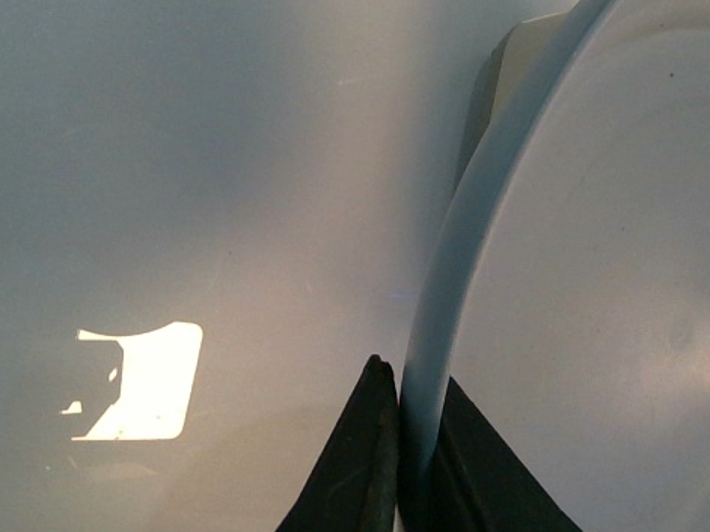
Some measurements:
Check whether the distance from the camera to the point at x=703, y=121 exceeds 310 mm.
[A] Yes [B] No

B

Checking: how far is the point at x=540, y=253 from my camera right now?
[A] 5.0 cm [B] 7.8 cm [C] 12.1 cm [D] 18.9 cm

C

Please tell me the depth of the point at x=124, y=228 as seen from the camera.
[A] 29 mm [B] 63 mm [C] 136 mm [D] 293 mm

D

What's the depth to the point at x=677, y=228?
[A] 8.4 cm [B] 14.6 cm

B

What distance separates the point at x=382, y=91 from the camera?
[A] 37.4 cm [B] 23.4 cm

A

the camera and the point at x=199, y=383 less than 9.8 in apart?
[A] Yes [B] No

B

